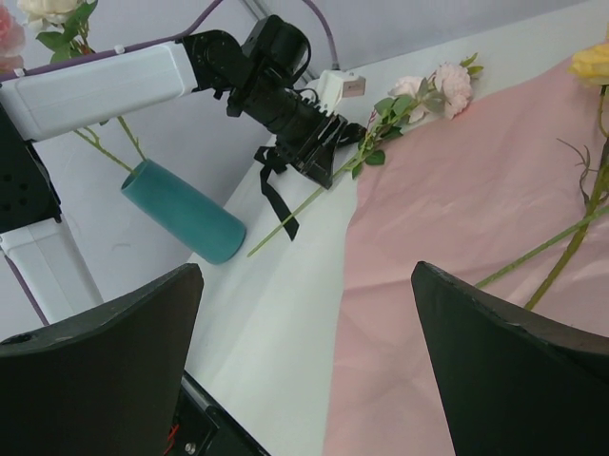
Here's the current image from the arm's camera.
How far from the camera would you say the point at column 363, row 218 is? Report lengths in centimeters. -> 51.6 cm
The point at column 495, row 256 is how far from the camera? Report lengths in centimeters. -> 37.5 cm
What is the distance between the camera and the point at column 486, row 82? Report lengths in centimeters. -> 53.7 cm
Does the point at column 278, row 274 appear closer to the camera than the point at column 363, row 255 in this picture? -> no
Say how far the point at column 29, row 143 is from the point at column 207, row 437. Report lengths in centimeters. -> 38.6 cm
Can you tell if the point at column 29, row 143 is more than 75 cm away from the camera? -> no
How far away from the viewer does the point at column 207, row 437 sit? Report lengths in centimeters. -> 46.2 cm
